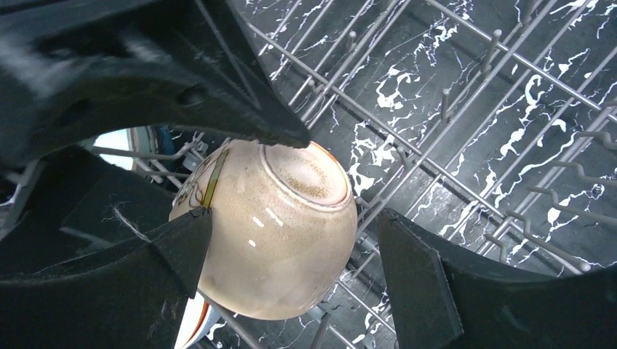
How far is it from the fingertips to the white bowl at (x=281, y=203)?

0.3in

